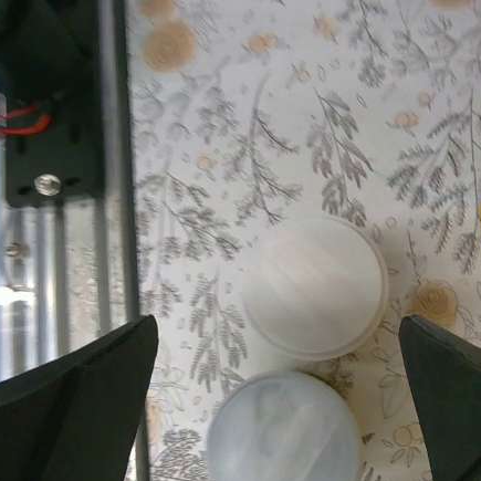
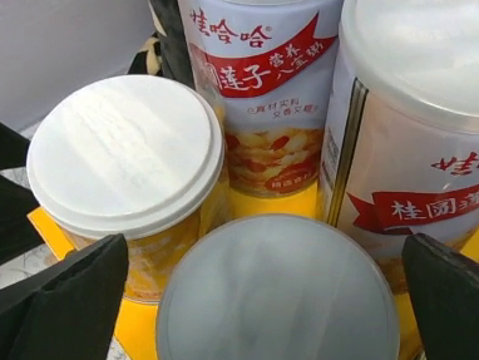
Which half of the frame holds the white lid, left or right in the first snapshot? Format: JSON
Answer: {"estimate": "right"}
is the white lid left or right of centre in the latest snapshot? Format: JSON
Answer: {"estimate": "left"}
